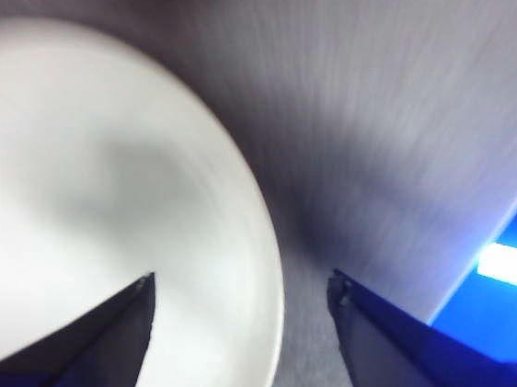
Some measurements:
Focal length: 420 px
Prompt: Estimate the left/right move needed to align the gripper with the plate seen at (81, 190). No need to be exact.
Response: left 65mm

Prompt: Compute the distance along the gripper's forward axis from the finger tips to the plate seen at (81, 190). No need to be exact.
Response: approximately 45mm

